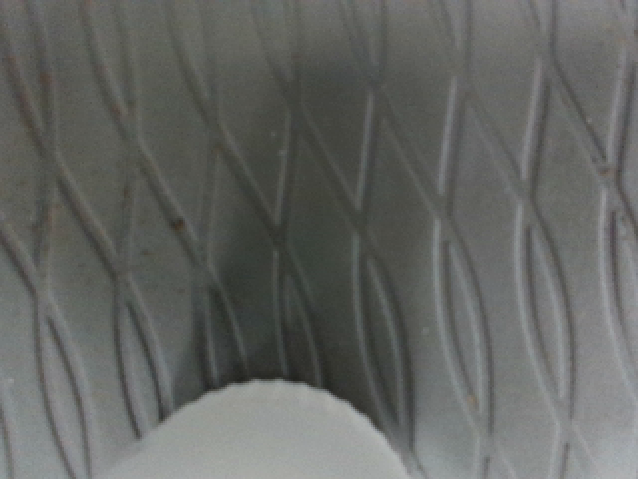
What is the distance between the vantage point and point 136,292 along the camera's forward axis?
0.074 metres

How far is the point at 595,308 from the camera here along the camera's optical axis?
7.4 centimetres

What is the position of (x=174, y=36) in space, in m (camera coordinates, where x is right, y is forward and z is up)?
(-0.018, 0.071, 0.023)

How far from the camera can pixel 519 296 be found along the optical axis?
0.074 metres

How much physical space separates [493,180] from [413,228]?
0.036ft

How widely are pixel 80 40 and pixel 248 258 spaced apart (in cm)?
3.2

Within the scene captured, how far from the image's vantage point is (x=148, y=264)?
2.91 inches

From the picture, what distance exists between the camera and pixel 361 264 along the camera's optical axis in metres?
0.074

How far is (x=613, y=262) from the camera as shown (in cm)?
7.4

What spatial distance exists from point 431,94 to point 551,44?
0.048ft

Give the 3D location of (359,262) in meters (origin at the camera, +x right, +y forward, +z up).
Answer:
(0.004, 0.074, -0.003)

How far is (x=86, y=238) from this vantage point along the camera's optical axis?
74 mm

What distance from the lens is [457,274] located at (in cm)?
7.4

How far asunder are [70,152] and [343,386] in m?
0.043

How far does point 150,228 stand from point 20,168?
0.017 m

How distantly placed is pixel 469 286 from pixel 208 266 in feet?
0.104

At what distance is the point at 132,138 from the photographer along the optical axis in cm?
7.2

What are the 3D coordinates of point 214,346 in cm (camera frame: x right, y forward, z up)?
(-1.4, 7.5, -1.3)
